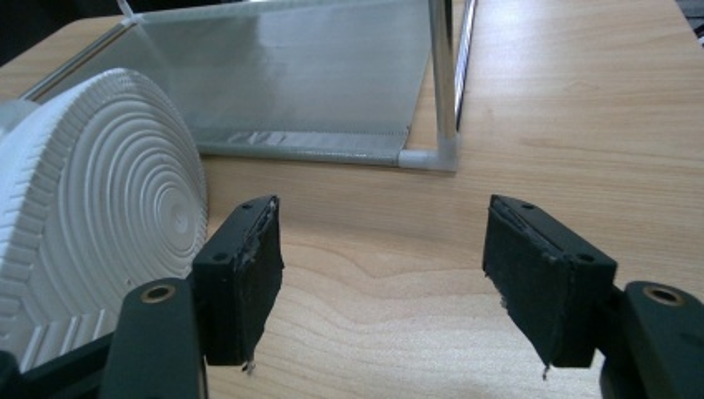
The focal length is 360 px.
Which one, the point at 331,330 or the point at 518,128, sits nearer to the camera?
the point at 331,330

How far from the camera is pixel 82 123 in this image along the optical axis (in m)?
0.147

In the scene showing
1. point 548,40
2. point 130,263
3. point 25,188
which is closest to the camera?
point 25,188

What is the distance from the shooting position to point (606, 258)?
68 millimetres

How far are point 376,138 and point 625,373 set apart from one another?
8.13 inches

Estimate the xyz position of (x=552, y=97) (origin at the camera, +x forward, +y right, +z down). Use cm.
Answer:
(25.0, 14.1, -7.2)

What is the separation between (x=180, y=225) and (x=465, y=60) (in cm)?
24.5

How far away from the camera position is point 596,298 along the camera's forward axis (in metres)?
0.068

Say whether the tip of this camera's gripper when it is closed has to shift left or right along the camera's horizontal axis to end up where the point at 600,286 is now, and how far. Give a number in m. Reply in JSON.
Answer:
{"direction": "right", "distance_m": 0.038}

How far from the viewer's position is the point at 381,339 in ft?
0.552

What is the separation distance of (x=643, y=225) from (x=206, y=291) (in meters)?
0.207

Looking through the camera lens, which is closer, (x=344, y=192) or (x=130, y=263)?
(x=130, y=263)

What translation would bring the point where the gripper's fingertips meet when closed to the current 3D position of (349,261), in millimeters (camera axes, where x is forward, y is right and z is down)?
(86, -10, 25)

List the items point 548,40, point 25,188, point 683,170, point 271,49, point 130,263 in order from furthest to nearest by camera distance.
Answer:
point 271,49, point 548,40, point 683,170, point 130,263, point 25,188

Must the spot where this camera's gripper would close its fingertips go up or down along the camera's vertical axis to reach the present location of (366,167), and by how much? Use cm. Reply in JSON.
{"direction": "up", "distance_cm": 3.0}

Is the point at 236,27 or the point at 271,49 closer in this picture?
the point at 271,49

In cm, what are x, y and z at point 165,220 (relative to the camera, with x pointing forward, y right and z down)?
(18.7, -9.7, 1.0)

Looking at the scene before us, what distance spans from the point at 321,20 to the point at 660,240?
1.172 ft

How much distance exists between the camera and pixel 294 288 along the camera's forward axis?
194mm

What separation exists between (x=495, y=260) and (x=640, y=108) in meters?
0.212

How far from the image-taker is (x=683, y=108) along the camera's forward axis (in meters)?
0.222

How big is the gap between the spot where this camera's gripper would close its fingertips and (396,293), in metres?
0.080

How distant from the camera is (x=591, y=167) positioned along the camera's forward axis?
0.207 metres

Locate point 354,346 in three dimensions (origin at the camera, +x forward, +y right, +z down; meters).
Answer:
(0.169, 0.002, 0.069)

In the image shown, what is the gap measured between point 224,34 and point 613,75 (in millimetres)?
386

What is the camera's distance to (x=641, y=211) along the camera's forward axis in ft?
0.604

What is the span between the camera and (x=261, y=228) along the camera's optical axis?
8.4 centimetres
